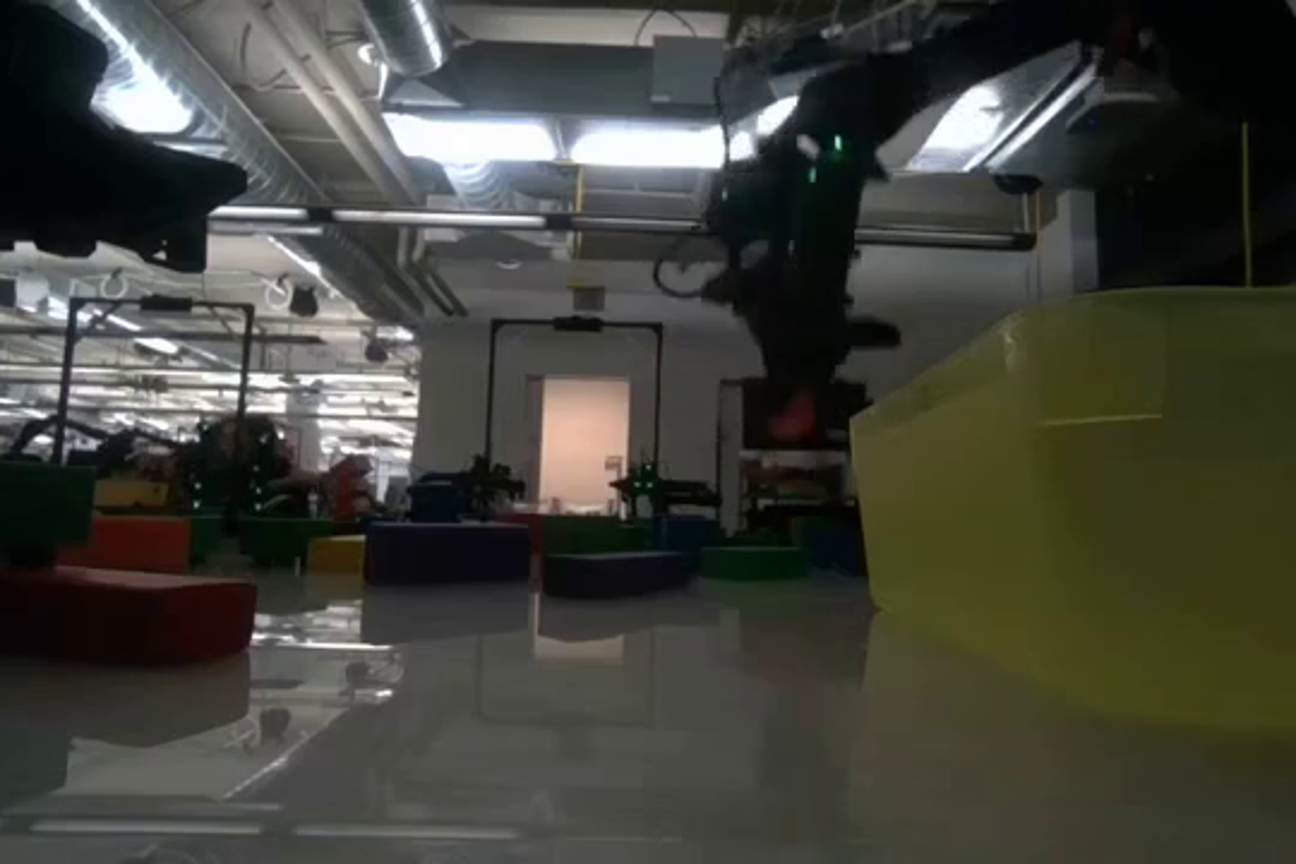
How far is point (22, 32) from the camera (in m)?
0.353
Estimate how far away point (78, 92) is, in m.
0.391
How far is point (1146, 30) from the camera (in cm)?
54.1
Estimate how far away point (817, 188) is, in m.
0.628
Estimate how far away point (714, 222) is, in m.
0.701
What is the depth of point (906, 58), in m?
0.599
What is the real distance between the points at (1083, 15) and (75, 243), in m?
0.627
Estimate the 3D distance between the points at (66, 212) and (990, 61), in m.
0.586
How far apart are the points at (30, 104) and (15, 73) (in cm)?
1.6
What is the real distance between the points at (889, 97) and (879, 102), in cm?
0.8
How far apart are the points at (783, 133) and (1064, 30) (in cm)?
20.4
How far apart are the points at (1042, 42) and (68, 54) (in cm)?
59.8
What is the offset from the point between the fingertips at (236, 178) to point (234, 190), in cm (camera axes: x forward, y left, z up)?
-0.2, 0.0, -0.6
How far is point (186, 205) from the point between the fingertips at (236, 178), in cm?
2.6
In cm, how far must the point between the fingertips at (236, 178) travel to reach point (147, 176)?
3.6
